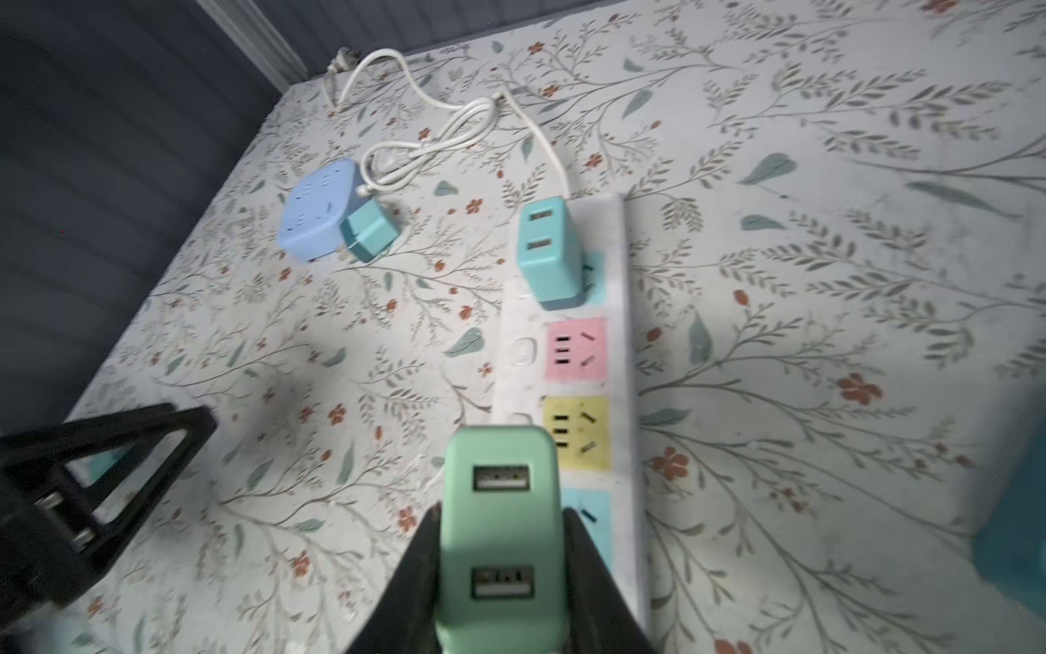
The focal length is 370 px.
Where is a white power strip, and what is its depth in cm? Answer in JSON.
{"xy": [601, 482], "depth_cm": 17.1}
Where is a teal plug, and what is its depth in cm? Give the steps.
Location: (503, 559)
Edges: (440, 539), (564, 539)
Apparent span = 564 - 440 = 124 px
Real span ≈ 2.6 cm
Depth = focal length · real span / apparent span = 370 · 2.6 / 124 = 7.8 cm
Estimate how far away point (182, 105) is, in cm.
56.2
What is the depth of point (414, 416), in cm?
26.4
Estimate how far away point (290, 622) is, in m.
0.239
